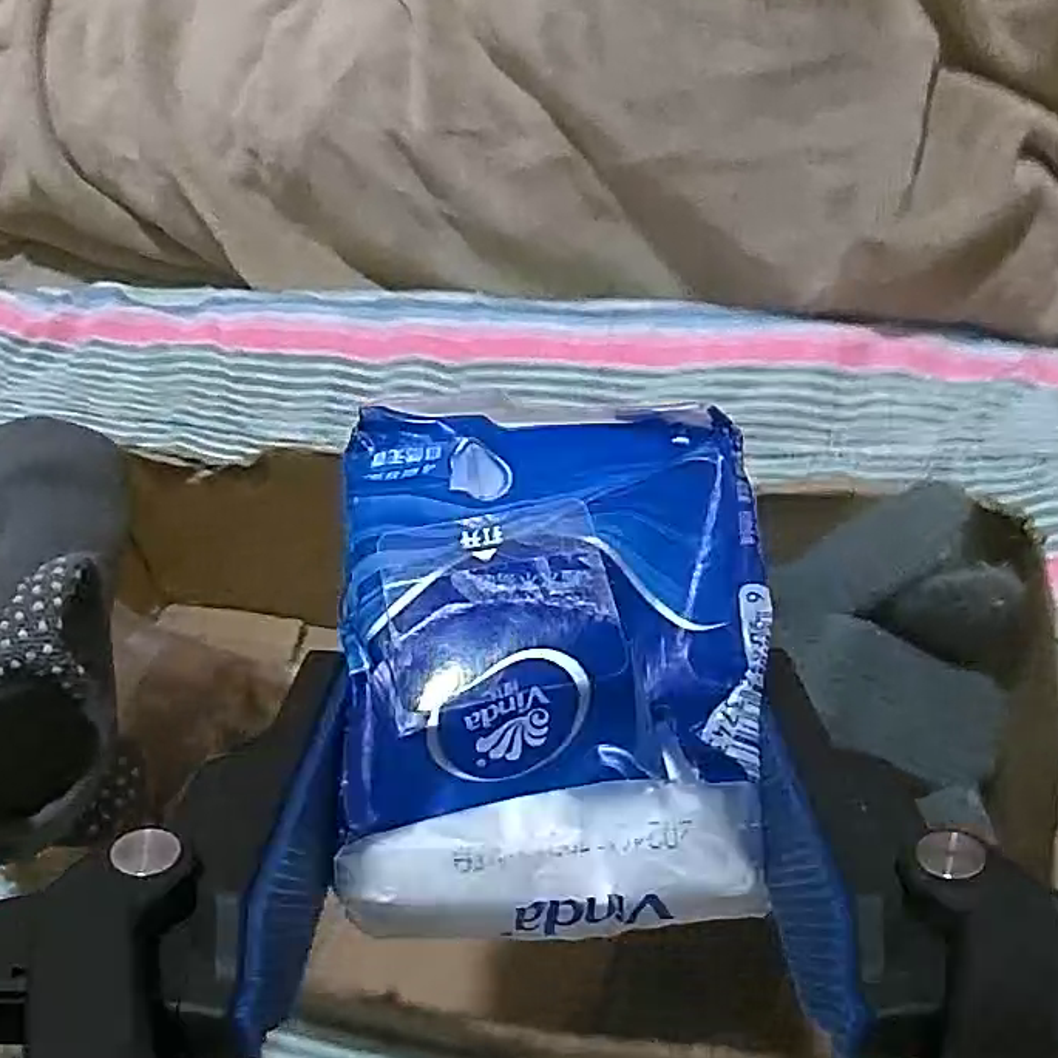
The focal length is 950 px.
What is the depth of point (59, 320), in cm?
38.0
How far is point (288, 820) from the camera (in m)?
0.082
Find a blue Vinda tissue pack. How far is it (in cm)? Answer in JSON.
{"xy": [555, 593], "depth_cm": 11.0}
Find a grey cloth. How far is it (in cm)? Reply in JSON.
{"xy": [898, 635], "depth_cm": 18.6}
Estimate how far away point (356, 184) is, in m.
0.377
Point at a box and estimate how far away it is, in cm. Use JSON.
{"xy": [237, 552], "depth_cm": 26.4}
